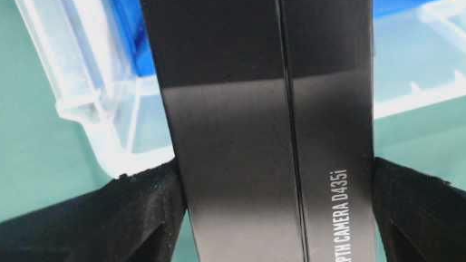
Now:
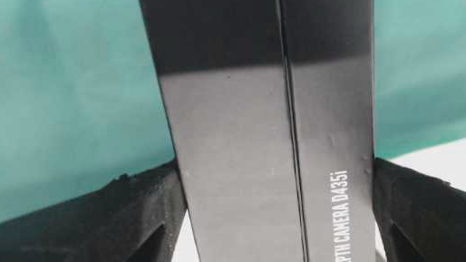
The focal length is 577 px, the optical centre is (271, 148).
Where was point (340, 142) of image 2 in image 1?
moved
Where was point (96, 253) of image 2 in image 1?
on the gripper
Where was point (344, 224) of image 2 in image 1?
moved
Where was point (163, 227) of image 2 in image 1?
on the gripper
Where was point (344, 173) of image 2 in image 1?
moved
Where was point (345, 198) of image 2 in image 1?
moved
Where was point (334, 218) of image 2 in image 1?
moved
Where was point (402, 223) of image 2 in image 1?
on the gripper
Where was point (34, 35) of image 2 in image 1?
hidden
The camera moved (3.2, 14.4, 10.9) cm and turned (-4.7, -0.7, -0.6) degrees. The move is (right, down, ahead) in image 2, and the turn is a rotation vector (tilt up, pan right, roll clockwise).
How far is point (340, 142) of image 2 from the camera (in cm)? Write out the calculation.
Match in image 1: it moved, so can't triangulate
Depth by eye ≈ 14.7 cm
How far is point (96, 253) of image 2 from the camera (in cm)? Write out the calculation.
Match in image 1: it moves with the camera, so can't triangulate
Depth by eye ≈ 10.4 cm
